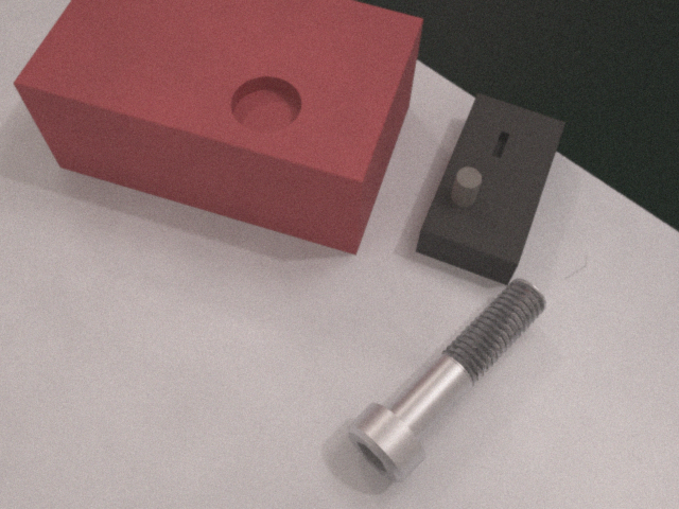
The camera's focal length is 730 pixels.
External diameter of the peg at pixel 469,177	1cm
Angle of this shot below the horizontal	62°
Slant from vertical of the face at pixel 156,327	90°
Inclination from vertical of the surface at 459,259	0°
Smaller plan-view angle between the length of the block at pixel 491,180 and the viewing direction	20°
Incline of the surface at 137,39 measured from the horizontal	0°
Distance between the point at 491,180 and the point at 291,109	10cm
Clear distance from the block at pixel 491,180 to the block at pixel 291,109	3cm
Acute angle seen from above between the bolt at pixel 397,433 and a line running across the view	45°
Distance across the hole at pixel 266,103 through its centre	3cm
